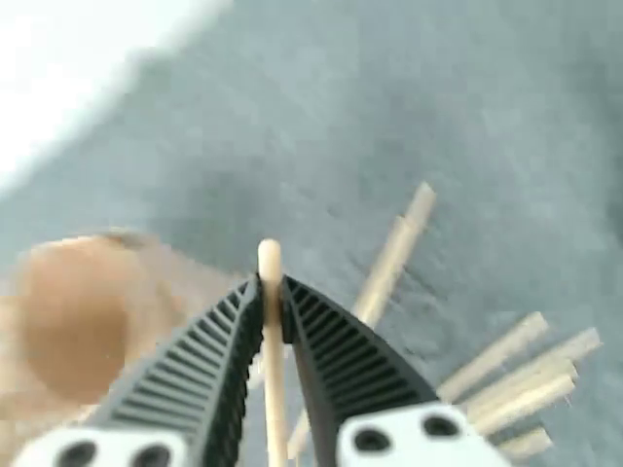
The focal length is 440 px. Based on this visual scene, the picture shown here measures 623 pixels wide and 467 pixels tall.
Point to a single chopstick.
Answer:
(269,258)

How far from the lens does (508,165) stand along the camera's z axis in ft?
1.02

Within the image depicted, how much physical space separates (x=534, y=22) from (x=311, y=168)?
0.20 meters

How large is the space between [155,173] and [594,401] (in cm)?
37.3

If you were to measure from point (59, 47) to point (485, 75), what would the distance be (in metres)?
0.37

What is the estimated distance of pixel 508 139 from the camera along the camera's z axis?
1.031 ft

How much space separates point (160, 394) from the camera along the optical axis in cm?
8.8

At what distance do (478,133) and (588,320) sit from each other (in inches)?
5.73

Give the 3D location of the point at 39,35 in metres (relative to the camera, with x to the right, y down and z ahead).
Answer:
(-0.237, -0.177, 0.385)

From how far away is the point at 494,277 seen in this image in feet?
0.99

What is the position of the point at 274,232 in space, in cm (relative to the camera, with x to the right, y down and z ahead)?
(-2.9, -0.4, 35.5)

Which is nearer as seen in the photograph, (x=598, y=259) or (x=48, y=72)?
(x=598, y=259)

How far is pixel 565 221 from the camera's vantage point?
29.7 cm

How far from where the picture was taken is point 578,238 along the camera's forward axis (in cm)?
29.4

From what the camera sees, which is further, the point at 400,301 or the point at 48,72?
the point at 48,72

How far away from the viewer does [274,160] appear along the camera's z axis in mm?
366

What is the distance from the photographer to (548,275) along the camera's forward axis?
0.29m

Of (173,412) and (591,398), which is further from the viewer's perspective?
(591,398)
